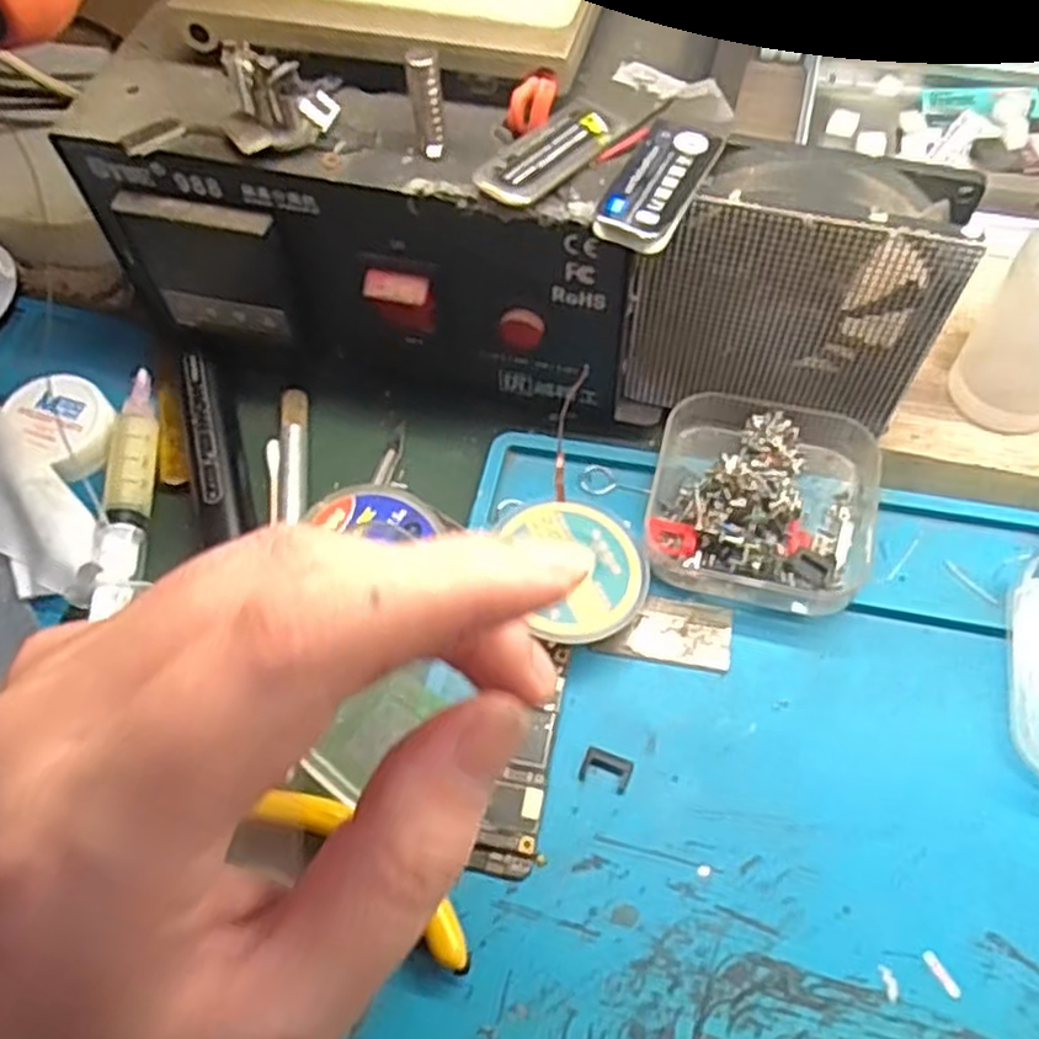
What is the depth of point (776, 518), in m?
0.248
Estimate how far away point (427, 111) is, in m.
0.217
